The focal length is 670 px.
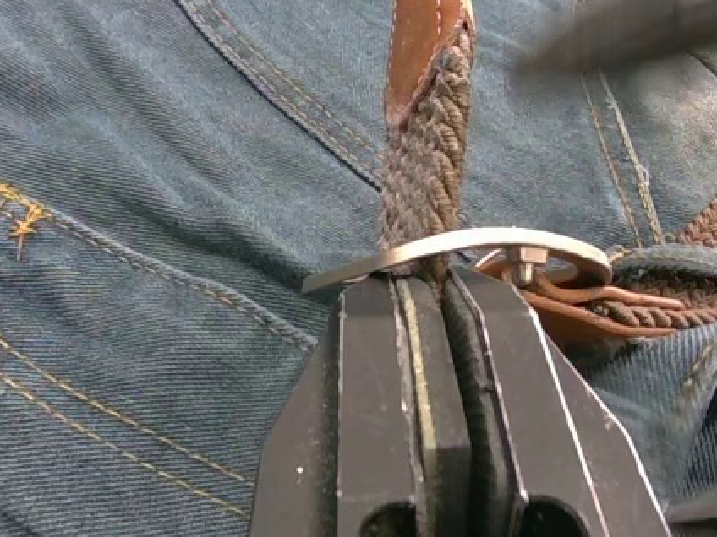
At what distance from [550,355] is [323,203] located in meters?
0.138

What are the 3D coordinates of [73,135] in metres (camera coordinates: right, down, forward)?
(-0.080, -0.037, 0.191)

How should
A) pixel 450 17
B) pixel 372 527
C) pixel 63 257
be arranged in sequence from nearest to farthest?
1. pixel 372 527
2. pixel 450 17
3. pixel 63 257

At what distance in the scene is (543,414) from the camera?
0.062 meters

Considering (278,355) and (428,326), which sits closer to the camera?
(428,326)

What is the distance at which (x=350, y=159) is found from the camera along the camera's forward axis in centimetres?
20.9

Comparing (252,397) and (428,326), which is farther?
(252,397)

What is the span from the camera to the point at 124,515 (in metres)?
0.144

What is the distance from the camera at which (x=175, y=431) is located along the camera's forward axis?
0.155 metres

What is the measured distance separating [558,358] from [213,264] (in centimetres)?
12.8

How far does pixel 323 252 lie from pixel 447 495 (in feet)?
0.419

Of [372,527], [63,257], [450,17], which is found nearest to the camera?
[372,527]

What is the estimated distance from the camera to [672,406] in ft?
0.410

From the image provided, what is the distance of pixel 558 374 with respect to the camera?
6.6 cm

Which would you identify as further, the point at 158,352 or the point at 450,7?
the point at 158,352

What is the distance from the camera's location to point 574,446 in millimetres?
60

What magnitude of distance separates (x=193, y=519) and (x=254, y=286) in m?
0.060

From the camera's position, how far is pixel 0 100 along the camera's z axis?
0.625 feet

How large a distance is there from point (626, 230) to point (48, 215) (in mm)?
174

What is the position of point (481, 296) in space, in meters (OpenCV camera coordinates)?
(0.014, 0.003, 0.077)

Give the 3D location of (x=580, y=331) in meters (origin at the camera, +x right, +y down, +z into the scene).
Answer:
(0.040, 0.011, 0.120)

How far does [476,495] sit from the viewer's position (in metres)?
0.062

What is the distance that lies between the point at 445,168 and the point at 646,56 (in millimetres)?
48
